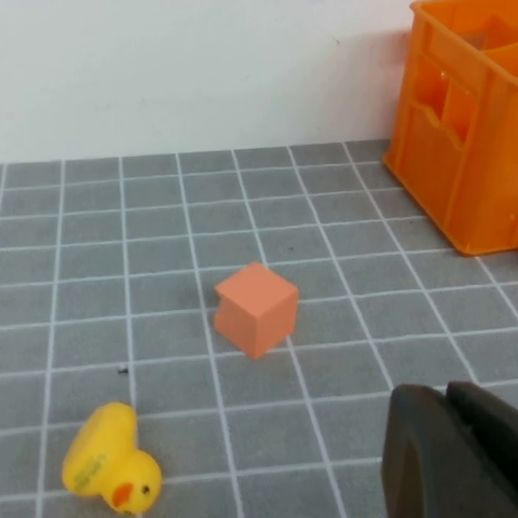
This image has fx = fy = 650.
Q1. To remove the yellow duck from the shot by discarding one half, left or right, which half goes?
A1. left

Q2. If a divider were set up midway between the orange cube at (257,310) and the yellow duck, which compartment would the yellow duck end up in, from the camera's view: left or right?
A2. left

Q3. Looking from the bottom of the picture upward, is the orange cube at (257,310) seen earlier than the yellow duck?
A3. no

